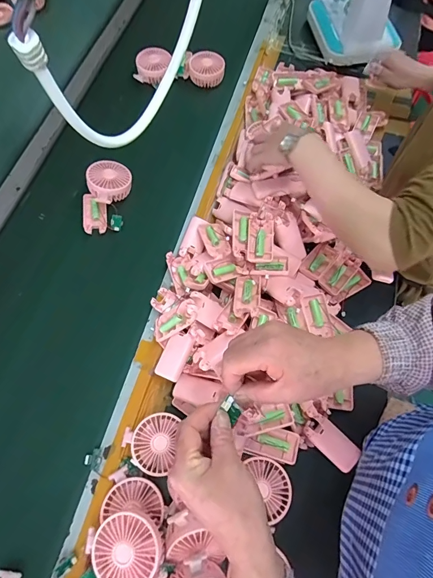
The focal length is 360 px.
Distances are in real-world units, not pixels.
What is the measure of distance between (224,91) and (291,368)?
90.6 cm

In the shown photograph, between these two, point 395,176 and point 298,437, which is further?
point 395,176

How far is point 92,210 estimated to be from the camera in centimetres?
75.4

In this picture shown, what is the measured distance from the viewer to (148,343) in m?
0.642

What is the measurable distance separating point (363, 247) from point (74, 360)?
61.3cm

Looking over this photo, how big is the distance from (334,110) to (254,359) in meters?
0.740

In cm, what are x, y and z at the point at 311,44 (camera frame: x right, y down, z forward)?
(26.9, -69.4, 102.7)

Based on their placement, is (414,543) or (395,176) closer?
(414,543)

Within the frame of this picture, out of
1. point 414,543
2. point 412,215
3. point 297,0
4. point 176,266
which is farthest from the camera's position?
point 297,0

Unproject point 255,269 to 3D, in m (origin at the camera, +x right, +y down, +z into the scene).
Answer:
(0.071, -0.035, 0.649)

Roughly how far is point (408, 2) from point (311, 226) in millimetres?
1000

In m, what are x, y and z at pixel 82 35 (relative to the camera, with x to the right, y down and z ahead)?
(-0.419, -0.793, 1.131)

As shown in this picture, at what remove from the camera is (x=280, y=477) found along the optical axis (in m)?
0.544

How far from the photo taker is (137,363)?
2.074ft

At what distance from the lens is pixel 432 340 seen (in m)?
0.310

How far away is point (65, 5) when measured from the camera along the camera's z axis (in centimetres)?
111.5

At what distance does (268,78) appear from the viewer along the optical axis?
955 mm

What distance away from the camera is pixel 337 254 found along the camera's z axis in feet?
2.339

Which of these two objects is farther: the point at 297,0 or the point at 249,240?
the point at 297,0

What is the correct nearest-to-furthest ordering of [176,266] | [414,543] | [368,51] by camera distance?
[414,543]
[176,266]
[368,51]

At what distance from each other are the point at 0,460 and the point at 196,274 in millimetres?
471

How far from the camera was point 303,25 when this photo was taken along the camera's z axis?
107.6 centimetres

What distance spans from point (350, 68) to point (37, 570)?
4.156 ft
